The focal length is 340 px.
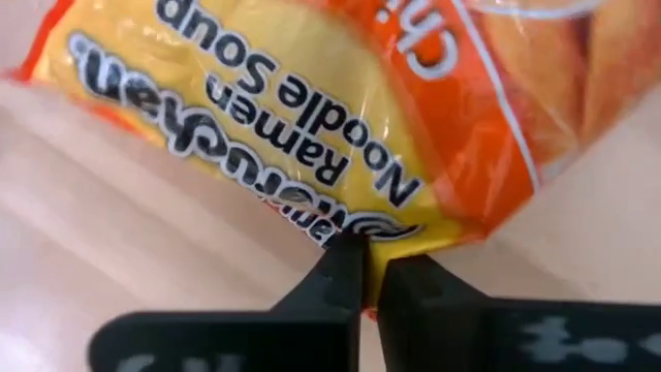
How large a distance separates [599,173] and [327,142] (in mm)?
76

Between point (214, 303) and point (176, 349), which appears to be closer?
point (176, 349)

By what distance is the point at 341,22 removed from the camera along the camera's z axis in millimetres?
81

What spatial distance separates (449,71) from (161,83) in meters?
0.074

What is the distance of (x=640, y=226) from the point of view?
0.093 metres

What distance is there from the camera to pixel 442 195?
8.6cm

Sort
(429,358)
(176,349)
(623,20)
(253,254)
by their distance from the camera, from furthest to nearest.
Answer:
(253,254) > (623,20) > (429,358) > (176,349)

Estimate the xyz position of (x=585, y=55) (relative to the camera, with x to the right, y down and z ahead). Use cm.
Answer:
(6.2, -3.2, 8.1)

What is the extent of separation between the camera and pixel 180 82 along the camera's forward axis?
0.288 ft

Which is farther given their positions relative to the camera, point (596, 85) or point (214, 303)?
point (214, 303)

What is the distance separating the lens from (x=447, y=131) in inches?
3.31

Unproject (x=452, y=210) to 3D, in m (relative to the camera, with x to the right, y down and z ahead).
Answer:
(0.032, 0.006, 0.087)

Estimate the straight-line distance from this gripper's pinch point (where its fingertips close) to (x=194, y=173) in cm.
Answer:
6.0

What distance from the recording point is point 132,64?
0.291 ft

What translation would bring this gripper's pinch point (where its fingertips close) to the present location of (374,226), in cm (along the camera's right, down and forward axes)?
(0.2, -0.8, -1.8)

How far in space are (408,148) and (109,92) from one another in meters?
0.082

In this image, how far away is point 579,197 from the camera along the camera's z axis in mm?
94

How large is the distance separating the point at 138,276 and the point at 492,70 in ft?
0.431

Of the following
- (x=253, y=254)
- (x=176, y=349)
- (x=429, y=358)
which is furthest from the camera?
(x=253, y=254)

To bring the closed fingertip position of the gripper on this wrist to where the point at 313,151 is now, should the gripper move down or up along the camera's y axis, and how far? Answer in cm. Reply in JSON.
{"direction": "up", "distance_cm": 2.8}

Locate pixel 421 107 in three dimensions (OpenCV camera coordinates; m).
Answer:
(0.023, -0.020, 0.083)

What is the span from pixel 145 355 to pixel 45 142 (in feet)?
0.392

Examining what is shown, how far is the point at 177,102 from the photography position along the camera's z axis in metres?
0.090

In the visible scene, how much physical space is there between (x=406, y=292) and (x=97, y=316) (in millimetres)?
124

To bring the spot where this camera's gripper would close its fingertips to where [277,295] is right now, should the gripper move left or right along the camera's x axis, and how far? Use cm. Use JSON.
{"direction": "left", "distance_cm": 2.8}

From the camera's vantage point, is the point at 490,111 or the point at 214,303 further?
the point at 214,303

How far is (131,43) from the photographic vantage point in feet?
0.289
